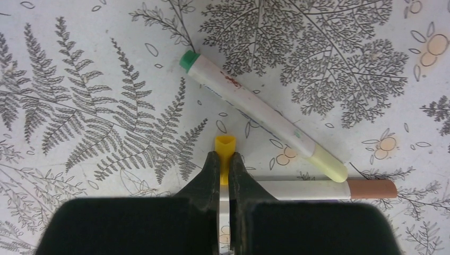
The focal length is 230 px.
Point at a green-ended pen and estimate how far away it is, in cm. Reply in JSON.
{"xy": [204, 71], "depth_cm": 11.9}
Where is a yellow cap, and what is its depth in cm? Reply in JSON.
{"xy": [225, 141], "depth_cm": 14.4}
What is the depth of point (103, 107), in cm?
14.2
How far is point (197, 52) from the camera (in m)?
0.127
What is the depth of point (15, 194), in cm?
17.4
